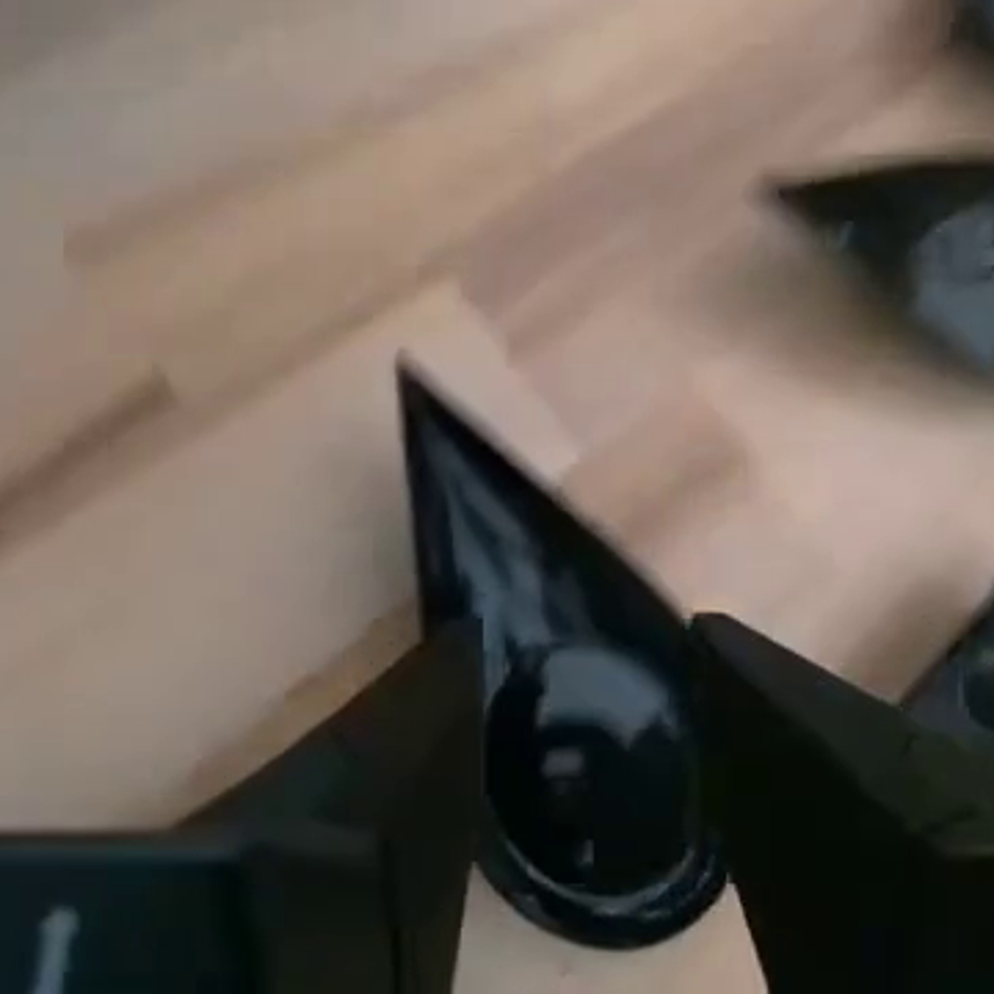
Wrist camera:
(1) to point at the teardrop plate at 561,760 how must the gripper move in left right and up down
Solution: left by 0.4 cm / down by 1.7 cm
